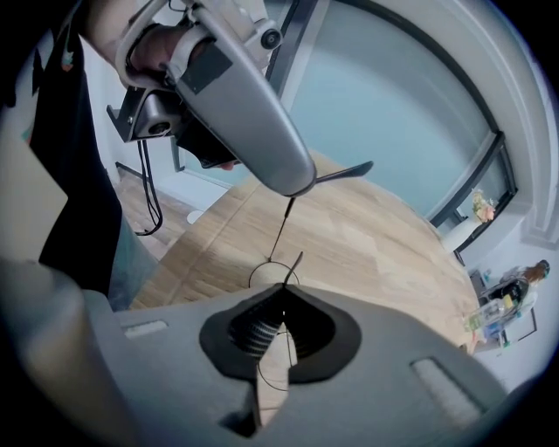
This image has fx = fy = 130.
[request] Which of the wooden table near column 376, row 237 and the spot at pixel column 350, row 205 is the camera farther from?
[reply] spot at pixel column 350, row 205
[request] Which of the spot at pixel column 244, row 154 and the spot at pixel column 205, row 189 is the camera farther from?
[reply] spot at pixel column 205, row 189
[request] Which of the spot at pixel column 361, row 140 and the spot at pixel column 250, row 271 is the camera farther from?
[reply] spot at pixel column 361, row 140
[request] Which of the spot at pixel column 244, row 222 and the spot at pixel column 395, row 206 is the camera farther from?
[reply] spot at pixel column 395, row 206
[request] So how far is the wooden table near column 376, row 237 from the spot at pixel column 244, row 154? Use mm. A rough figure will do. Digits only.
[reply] 330
